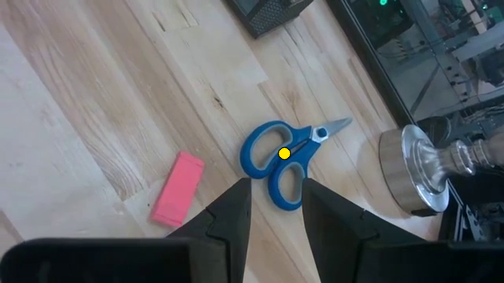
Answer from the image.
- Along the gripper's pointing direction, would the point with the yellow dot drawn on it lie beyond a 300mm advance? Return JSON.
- {"estimate": false}
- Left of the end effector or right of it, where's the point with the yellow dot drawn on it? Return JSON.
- {"estimate": "right"}
